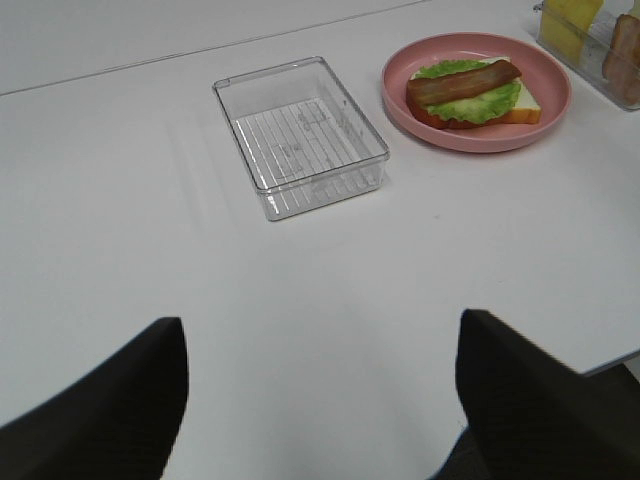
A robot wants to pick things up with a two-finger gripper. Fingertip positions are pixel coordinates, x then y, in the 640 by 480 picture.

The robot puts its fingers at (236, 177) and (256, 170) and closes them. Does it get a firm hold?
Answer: Yes

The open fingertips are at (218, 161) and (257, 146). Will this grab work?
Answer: Yes

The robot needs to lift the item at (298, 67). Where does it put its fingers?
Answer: [[227, 161], [251, 154]]

